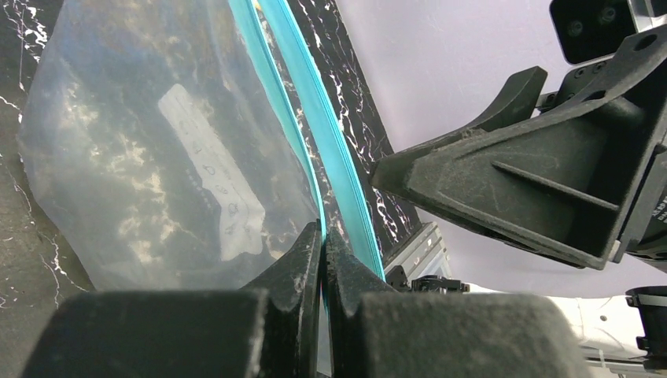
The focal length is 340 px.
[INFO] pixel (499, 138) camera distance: 133 mm
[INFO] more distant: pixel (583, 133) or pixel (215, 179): Pixel (215, 179)
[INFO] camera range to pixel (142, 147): 348 mm
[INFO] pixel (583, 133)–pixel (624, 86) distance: 21 mm
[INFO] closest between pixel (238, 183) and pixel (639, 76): Pixel (639, 76)
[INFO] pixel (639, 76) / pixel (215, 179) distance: 372 mm
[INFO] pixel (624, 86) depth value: 127 mm
